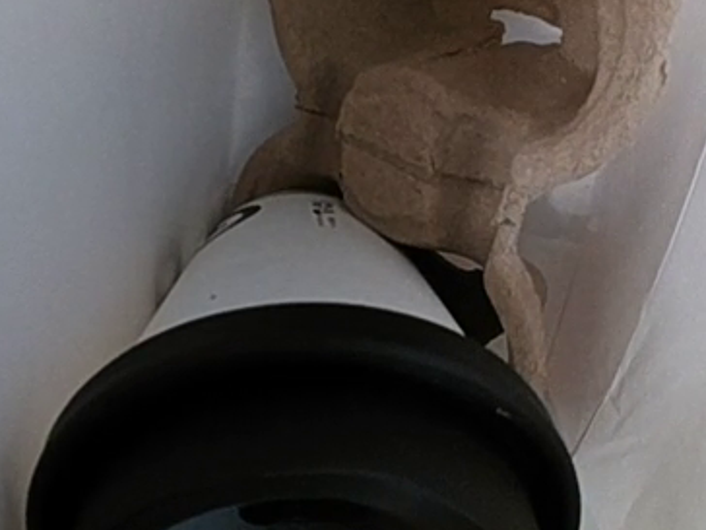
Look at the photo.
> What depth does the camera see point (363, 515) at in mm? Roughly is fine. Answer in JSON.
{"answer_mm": 72}
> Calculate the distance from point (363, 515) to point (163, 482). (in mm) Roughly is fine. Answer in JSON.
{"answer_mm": 23}
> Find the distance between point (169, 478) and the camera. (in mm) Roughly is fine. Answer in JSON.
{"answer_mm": 69}
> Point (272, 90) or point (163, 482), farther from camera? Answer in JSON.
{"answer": "point (272, 90)"}
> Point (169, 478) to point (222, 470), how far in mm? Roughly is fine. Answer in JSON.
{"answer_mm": 7}
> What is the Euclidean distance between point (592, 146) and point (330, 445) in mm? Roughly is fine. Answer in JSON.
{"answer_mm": 79}
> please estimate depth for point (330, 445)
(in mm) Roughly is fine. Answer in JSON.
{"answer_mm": 71}
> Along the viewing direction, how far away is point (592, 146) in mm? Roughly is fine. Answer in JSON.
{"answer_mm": 118}
